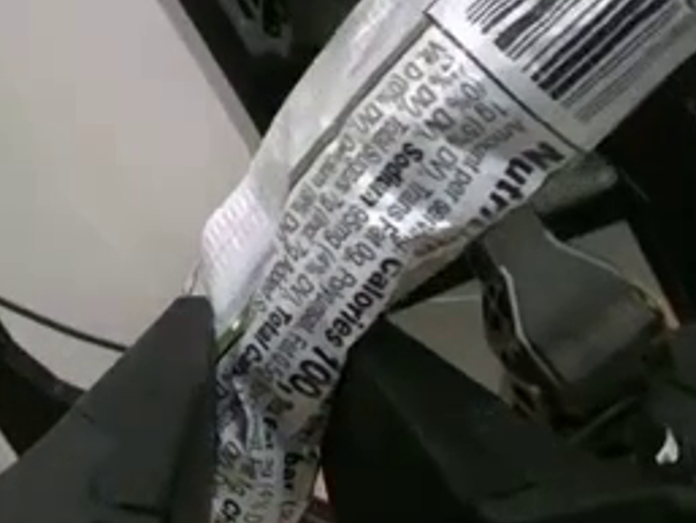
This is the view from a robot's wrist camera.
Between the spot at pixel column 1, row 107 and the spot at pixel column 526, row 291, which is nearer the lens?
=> spot at pixel column 526, row 291
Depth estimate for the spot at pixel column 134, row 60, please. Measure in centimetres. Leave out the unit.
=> 340.4
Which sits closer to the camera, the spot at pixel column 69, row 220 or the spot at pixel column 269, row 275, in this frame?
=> spot at pixel column 269, row 275
